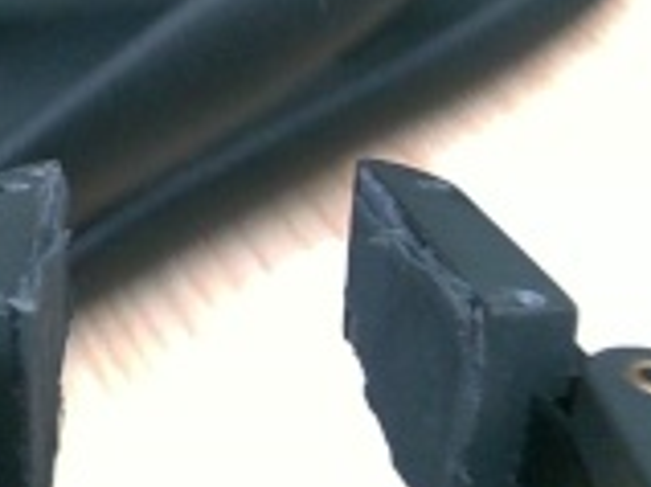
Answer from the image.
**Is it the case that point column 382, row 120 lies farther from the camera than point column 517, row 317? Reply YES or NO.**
YES

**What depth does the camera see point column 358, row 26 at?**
roughly 15.6 cm

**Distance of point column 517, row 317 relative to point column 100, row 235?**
roughly 9.6 cm

